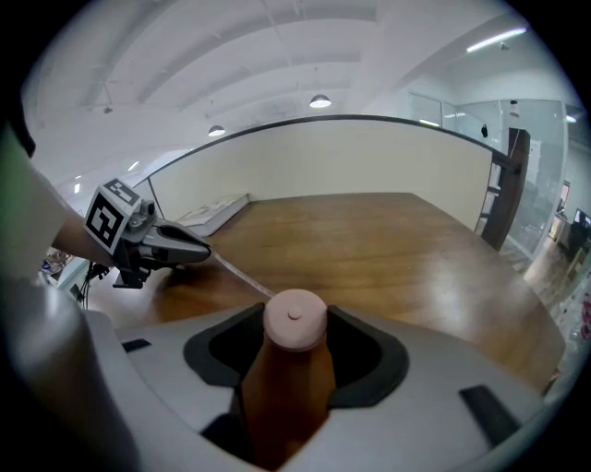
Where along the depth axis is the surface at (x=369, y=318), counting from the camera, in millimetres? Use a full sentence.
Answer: The estimated depth of the surface at (x=369, y=318) from the camera is 70 mm.
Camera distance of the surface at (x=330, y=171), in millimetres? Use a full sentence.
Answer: Along the camera's viewing axis, the surface at (x=330, y=171) is 449 mm out.
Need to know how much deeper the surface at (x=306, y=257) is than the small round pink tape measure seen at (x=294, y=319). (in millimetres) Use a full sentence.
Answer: From the viewpoint, the surface at (x=306, y=257) is farther than the small round pink tape measure seen at (x=294, y=319) by approximately 109 mm.
